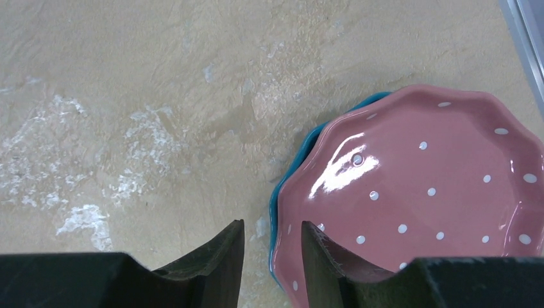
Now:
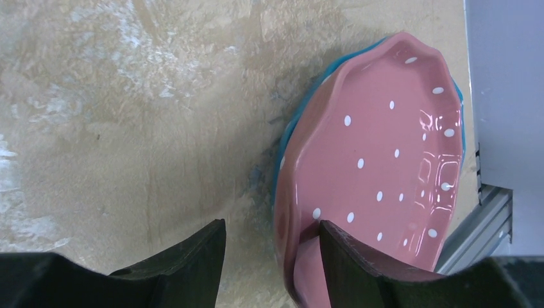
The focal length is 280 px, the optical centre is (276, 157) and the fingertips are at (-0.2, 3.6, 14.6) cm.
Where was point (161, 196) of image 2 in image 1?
[189, 240]
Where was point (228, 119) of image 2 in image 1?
[233, 183]
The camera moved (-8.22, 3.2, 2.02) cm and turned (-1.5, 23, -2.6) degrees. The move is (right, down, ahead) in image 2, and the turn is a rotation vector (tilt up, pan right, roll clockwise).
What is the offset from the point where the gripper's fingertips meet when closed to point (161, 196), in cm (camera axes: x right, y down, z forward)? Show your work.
Match in image 1: (189, 240)
Lens distortion: small
Corrected for the turn = (189, 240) rotated by (1.5, -23, 2.6) degrees = (35, 244)
Shift in x = 35 - 161 = -126 px
Pixels from centre = 35 - 276 = -241 px
Depth = (focal length * move right - pixels from centre * move ahead) / shift = (280 * (-8.22) - (-241) * 2.02) / (-126) = (-2301.6 - (-486.82)) / (-126) = -1814.78 / (-126) = 14.4 cm
Right of the camera = (x - centre x) * depth / focal length = (161 - 276) * 14.4 / 280 = -5.9 cm
Down from the camera = (y - centre y) * depth / focal length = (196 - 157) * 14.4 / 280 = 2.0 cm
From the fingertips = (right, down, depth) - fingertips = (-5.9, 2.0, 14.4) - (-0.2, 3.6, 14.6) = (-5.7, -1.6, -0.2) cm
Between the fingers? no
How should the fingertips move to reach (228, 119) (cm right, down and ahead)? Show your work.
Match in image 1: (233, 183)
Lens distortion: small
Corrected for the turn = (233, 183) rotated by (1.5, -23, 2.6) degrees = (102, 174)
Shift in x = 102 - 228 = -126 px
Pixels from centre = 102 - 276 = -174 px
Depth = (focal length * move right - pixels from centre * move ahead) / shift = (280 * (-8.22) - (-174) * 2.02) / (-126) = (-2301.6 - (-351.48)) / (-126) = -1950.12 / (-126) = 15.5 cm
Right of the camera = (x - centre x) * depth / focal length = (228 - 276) * 15.5 / 280 = -2.7 cm
Down from the camera = (y - centre y) * depth / focal length = (119 - 157) * 15.5 / 280 = -2.1 cm
From the fingertips = (right, down, depth) - fingertips = (-2.7, -2.1, 15.5) - (-0.2, 3.6, 14.6) = (-2.5, -5.7, 0.9) cm
Between the fingers? no
